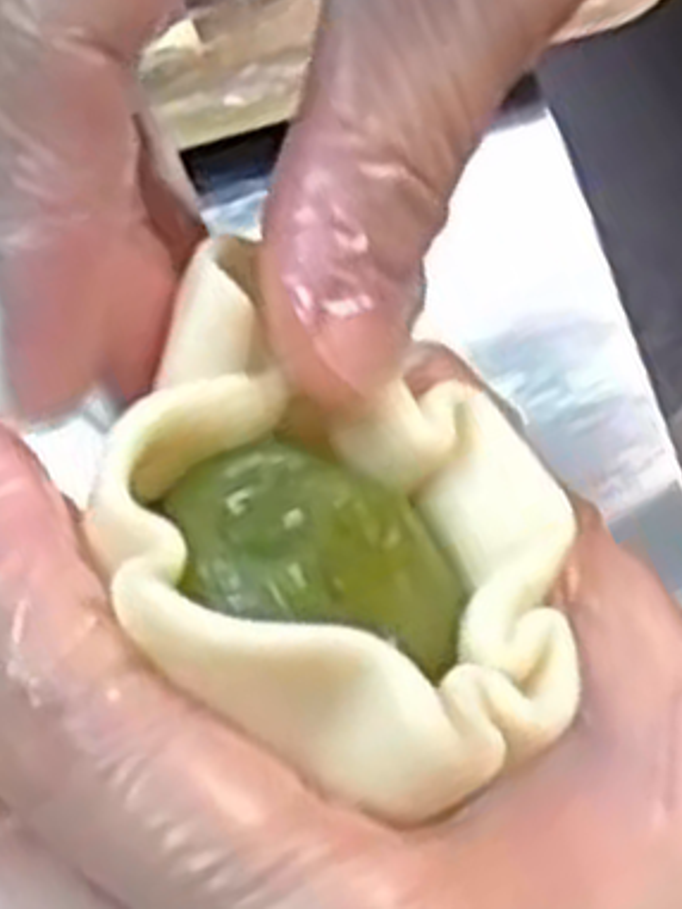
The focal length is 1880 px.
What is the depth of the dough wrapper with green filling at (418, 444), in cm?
18.8
